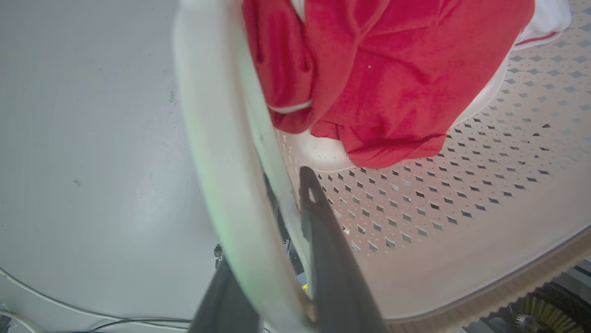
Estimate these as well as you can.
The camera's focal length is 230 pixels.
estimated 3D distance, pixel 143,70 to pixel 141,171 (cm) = 16.4
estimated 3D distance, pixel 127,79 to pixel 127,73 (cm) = 0.9
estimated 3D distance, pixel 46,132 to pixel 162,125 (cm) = 18.7
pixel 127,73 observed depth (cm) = 33.7
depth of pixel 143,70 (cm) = 33.5
